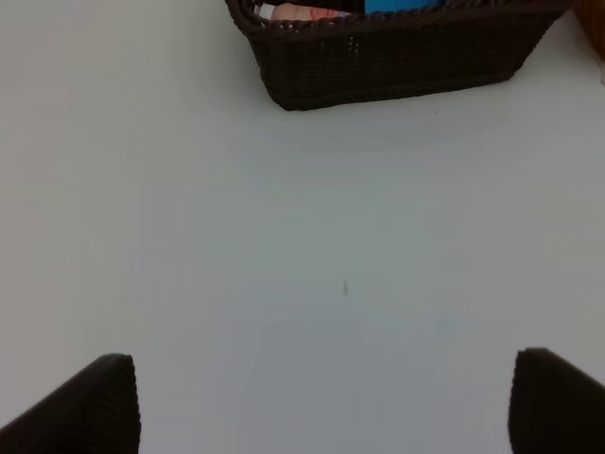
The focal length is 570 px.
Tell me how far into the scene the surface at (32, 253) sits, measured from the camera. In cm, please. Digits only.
35.5
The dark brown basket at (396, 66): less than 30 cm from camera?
no
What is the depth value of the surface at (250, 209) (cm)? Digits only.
37.3
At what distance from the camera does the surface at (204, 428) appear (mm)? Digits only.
296
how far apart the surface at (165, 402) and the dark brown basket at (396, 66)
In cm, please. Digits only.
24.7
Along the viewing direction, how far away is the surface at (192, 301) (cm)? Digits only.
33.9
